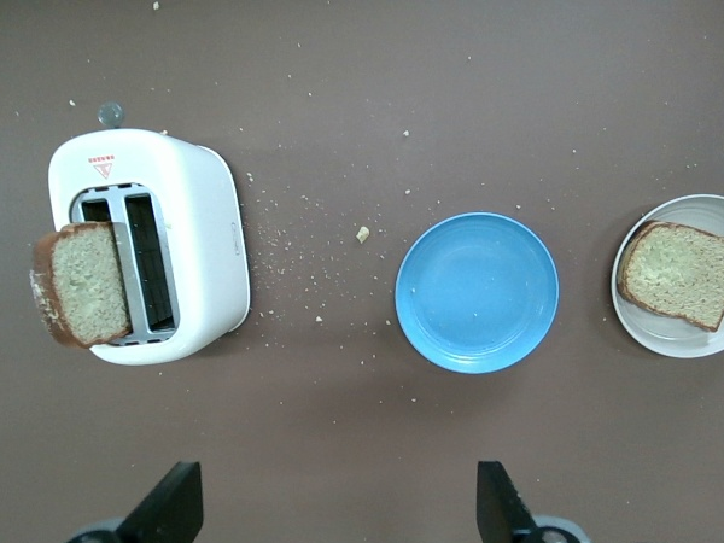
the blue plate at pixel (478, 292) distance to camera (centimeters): 58.0
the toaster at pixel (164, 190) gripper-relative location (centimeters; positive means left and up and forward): [17.6, 13.4, 26.8]
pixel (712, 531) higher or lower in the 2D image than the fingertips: lower
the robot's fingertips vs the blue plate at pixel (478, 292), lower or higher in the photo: lower
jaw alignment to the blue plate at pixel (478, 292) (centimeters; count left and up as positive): [-14.3, 2.8]
